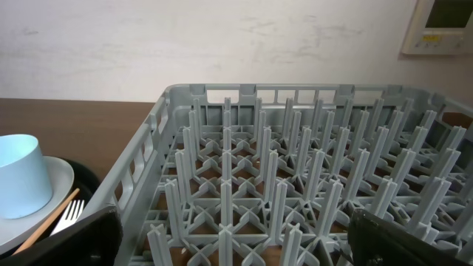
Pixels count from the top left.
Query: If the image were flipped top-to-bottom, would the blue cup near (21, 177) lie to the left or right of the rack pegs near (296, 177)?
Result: left
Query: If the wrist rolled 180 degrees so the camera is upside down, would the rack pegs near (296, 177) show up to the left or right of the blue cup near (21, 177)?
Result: left
